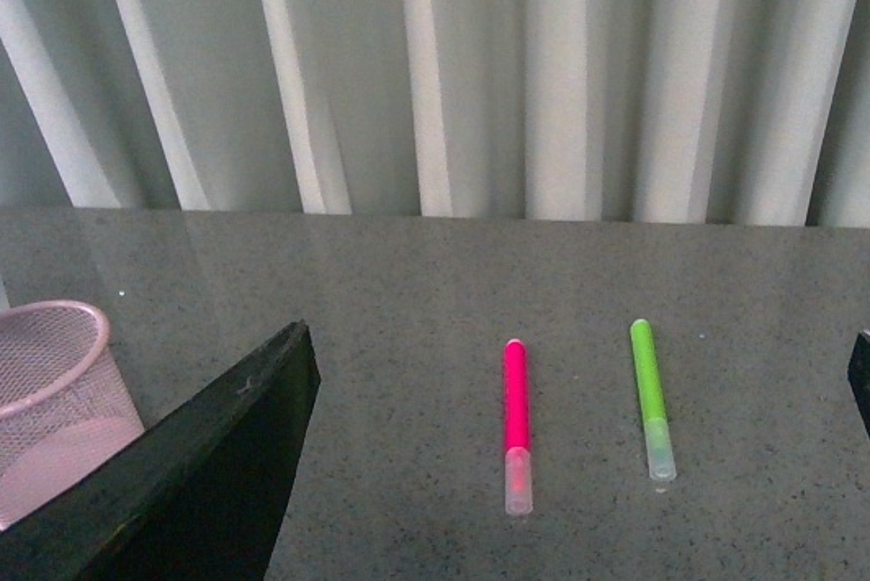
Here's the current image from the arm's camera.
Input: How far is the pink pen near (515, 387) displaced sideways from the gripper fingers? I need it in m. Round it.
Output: 0.01 m to the left.
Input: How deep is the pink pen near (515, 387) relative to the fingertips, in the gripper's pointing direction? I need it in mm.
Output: 240 mm.
